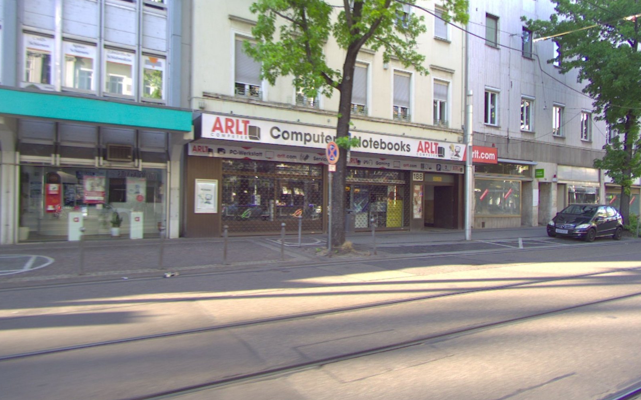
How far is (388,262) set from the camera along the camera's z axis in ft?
34.6

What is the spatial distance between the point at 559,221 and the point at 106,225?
758 inches

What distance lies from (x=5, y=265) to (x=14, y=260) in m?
0.64

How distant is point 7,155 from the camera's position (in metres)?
10.8

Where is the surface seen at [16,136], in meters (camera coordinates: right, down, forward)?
(-9.04, -1.82, 11.31)

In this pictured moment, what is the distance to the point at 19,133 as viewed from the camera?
1150 cm

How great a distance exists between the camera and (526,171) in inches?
966

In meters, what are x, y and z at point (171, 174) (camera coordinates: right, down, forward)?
(-5.11, -0.84, 13.31)

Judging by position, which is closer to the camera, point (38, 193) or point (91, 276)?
point (91, 276)

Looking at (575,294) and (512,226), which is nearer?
(575,294)

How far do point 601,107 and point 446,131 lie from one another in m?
10.3

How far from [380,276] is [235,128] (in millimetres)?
6815

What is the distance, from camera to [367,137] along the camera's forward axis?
15.4 meters

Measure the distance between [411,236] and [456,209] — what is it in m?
5.56

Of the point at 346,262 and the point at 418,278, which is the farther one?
the point at 346,262

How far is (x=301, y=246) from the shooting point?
1276 cm

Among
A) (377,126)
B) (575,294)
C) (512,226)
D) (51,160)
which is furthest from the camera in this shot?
(512,226)

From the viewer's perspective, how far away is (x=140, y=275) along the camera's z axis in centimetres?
837

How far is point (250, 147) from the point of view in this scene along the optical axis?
560 inches

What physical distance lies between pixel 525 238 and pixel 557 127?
12.3 metres

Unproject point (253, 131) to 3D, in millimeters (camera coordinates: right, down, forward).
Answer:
(-2214, -2160, 12888)

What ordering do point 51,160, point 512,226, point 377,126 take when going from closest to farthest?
point 51,160, point 377,126, point 512,226

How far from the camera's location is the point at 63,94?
39.3 ft
